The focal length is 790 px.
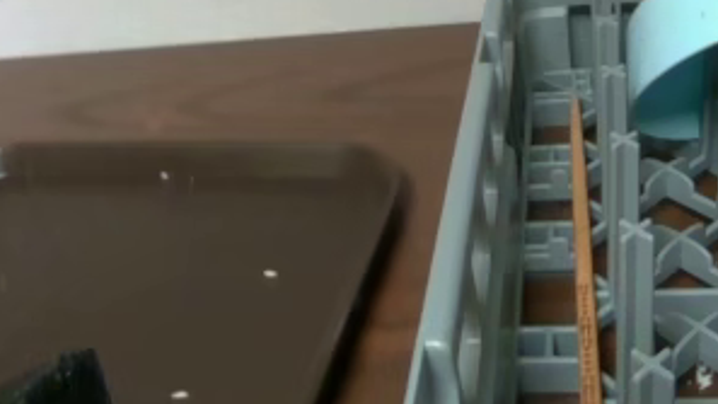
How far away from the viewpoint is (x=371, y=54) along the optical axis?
58.9cm

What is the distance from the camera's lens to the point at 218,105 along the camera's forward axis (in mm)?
562

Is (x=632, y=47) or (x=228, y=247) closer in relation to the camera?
(x=632, y=47)

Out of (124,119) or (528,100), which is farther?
(124,119)

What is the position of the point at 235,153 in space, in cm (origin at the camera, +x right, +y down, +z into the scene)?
(-7.1, -3.0, 48.5)

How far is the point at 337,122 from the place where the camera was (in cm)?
51.4

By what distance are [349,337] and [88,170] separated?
24.0 cm

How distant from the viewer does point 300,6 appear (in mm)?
629

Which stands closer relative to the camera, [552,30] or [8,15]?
[552,30]

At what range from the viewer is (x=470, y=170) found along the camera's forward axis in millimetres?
261

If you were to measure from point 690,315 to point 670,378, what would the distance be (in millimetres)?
131

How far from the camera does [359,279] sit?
372 millimetres

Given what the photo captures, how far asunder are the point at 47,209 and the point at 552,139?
11.55 inches

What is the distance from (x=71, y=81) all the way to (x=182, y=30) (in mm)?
93

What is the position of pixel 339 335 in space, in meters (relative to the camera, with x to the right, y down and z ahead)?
(-0.007, 0.056, 0.348)

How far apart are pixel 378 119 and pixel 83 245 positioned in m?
0.184

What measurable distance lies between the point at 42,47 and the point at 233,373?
458 mm

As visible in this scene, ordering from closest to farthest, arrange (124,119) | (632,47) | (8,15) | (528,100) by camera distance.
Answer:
(632,47)
(528,100)
(124,119)
(8,15)

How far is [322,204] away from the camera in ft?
1.435

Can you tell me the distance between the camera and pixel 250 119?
53.7 cm

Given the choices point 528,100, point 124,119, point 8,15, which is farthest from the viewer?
point 8,15

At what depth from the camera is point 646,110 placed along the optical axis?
0.376 metres

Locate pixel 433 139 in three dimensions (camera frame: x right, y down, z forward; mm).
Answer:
(47, -39, 475)
